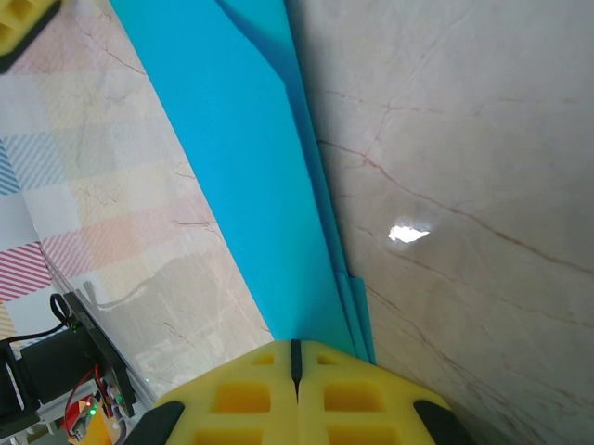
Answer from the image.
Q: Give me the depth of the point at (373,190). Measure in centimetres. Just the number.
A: 6.2
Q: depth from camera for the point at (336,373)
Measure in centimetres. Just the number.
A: 7.2
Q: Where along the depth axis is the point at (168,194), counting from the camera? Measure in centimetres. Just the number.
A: 12.8
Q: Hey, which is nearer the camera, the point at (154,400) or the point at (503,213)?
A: point at (503,213)
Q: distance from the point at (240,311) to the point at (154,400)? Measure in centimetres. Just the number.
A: 21.9
